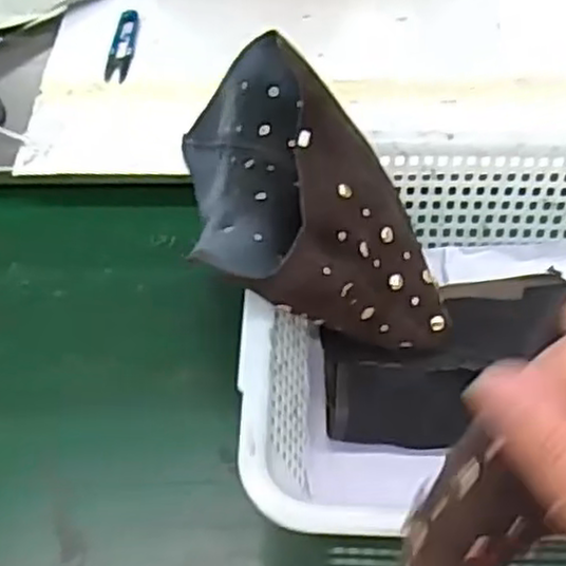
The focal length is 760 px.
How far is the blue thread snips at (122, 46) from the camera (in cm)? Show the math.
Edges: (129, 9), (108, 81)
Real span: about 7.4 cm
Span in the image = sqrt((129 - 108)^2 + (81 - 9)^2) = 75 px
Depth = focal length * real span / span in the image = 760 * 7.4 / 75 = 75.0 cm
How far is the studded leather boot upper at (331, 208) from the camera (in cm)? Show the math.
Edges: (231, 66), (438, 345)
Real span: about 25.3 cm
Span in the image = sqrt((438 - 231)^2 + (345 - 66)^2) = 347 px
Depth = focal length * real span / span in the image = 760 * 25.3 / 347 = 55.4 cm
